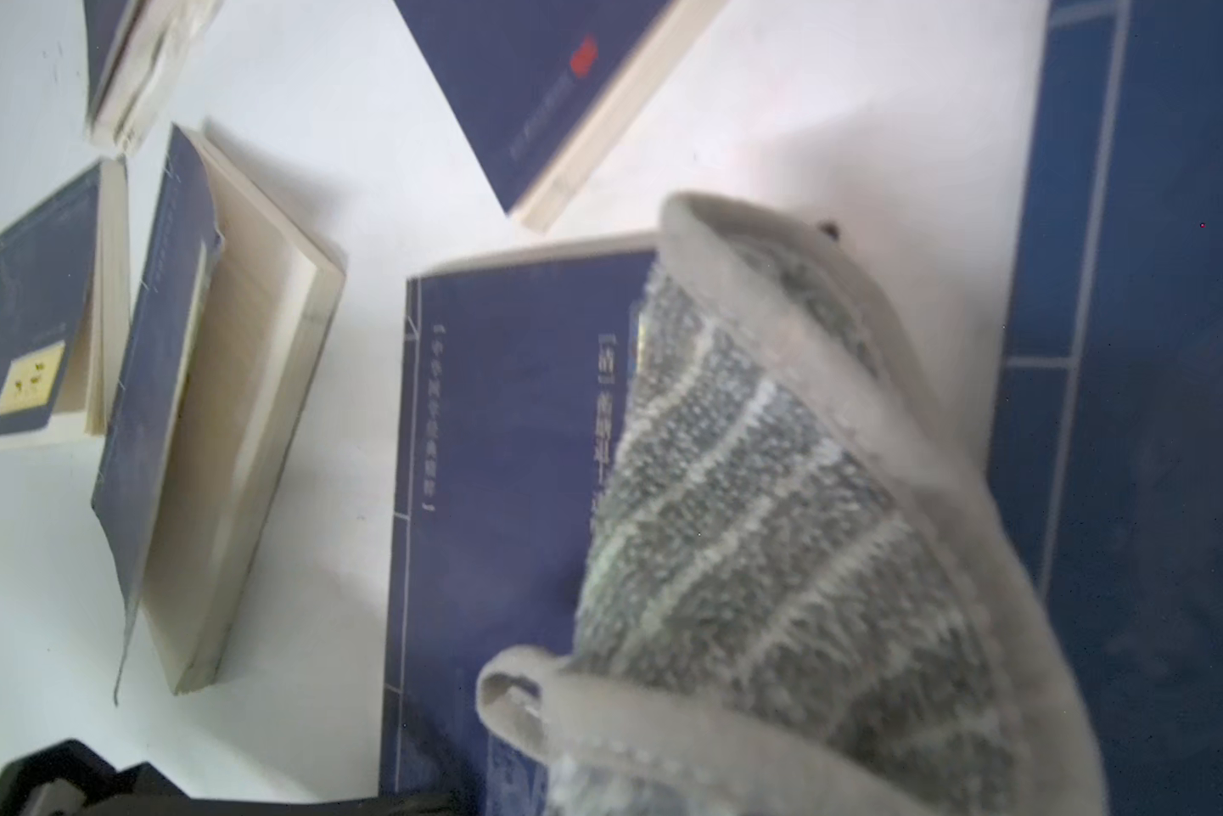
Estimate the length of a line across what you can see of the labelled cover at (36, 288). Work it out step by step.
Real span ≈ 12.7 cm
Edge pixels: (1, 435), (62, 186)
Span in pixels = √((62 - 1)² + (435 - 186)²) = 256 px
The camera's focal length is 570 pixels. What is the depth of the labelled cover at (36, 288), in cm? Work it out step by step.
Distance from the camera = focal length × real span / span in pixels = 570 × 12.7 / 256 = 28.3 cm
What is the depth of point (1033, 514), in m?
0.090
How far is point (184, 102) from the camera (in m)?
0.244
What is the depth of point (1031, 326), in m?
0.089
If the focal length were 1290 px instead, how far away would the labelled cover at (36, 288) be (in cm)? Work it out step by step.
Distance from the camera = focal length × real span / span in pixels = 1290 × 12.7 / 256 = 64.0 cm
